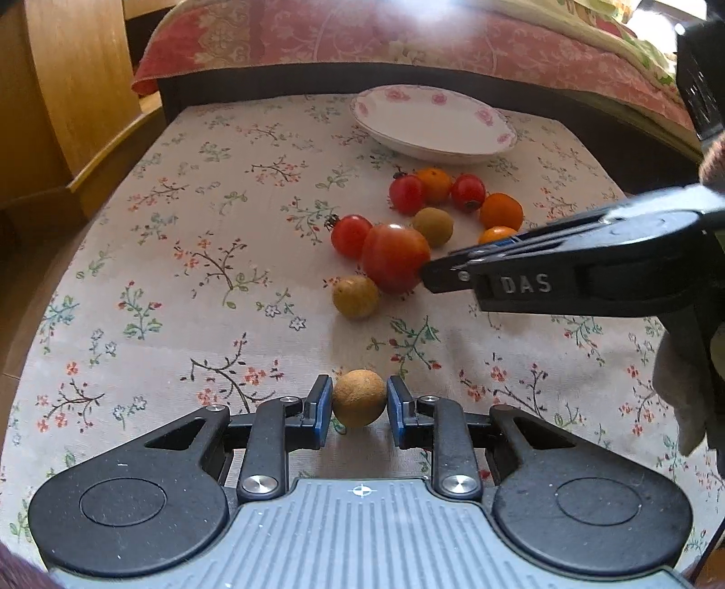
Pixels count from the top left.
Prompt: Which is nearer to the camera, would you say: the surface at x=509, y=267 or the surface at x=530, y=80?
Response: That's the surface at x=509, y=267.

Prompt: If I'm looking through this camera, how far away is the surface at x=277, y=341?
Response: I'd estimate 7.3 in.

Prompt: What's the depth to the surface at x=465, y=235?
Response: Estimated at 9.8 in.

